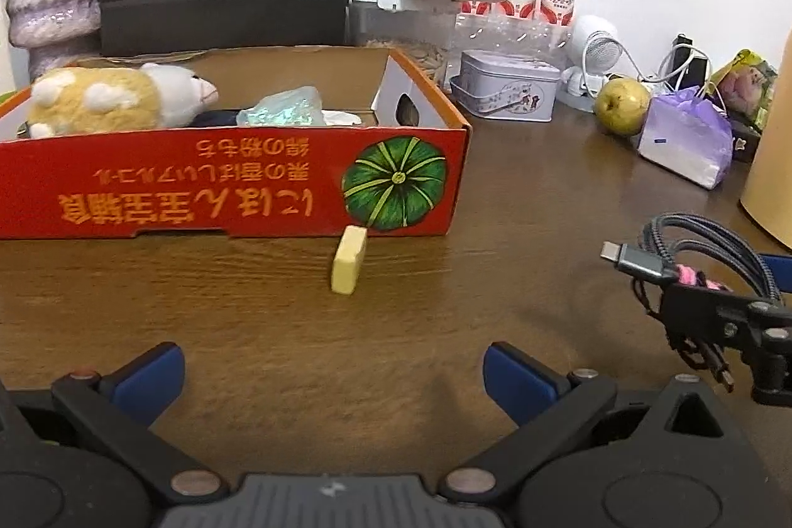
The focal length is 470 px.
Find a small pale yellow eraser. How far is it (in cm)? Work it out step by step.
Pixel: (349, 258)
Opposite edges: (339, 292), (357, 226)
Size in the image = sqrt((357 - 339)^2 + (292 - 226)^2) = 68 px
True size: about 3.6 cm
Depth = focal length * true size / size in the image = 470 * 3.6 / 68 = 24.9 cm
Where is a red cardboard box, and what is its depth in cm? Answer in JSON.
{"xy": [387, 176], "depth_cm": 25.5}
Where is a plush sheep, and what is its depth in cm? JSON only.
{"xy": [73, 99], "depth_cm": 25.2}
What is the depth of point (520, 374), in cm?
11.4
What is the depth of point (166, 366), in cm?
12.3
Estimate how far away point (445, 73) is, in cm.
49.1
